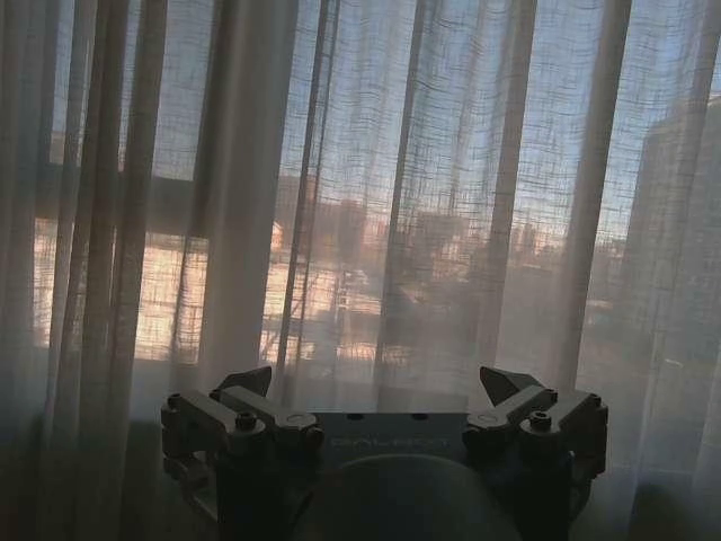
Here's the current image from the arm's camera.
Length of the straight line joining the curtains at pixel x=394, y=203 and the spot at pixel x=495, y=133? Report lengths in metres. 0.233
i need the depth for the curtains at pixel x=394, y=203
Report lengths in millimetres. 841
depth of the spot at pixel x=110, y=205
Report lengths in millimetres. 850
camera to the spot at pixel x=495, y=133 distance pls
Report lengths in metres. 0.837
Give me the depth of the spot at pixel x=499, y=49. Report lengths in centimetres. 83.4
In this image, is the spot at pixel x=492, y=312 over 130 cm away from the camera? no
